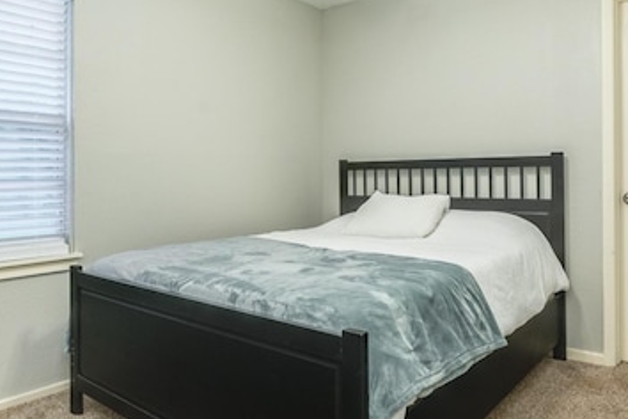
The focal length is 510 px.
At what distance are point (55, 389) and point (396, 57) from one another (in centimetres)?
296

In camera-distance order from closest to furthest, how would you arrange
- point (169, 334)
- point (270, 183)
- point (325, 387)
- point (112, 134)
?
point (325, 387) < point (169, 334) < point (112, 134) < point (270, 183)

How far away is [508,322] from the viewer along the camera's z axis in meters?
2.18

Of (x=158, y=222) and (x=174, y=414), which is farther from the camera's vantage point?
(x=158, y=222)

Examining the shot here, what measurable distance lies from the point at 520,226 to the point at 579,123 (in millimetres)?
707

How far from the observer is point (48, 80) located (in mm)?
2579

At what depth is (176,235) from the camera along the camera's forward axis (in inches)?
126

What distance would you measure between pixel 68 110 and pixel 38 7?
1.72ft

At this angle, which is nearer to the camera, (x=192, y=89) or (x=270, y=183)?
(x=192, y=89)

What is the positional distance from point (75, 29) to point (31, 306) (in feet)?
4.68

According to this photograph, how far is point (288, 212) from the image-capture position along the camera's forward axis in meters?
3.96

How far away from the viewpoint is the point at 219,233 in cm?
343

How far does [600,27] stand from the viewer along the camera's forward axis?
109 inches

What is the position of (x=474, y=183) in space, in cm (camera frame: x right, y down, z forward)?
(105, -18, 328)

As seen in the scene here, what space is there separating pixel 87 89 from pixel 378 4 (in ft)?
7.20

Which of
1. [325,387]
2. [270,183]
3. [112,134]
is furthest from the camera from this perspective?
[270,183]

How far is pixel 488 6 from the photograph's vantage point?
3.16 meters

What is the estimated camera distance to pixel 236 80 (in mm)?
3479

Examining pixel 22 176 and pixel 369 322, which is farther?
pixel 22 176

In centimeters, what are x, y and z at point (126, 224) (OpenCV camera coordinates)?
(-106, 8, 293)

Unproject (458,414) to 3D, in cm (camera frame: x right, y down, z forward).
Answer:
(52, 73, 185)

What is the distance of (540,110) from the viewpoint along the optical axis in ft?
9.89

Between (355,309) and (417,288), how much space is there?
1.02 feet
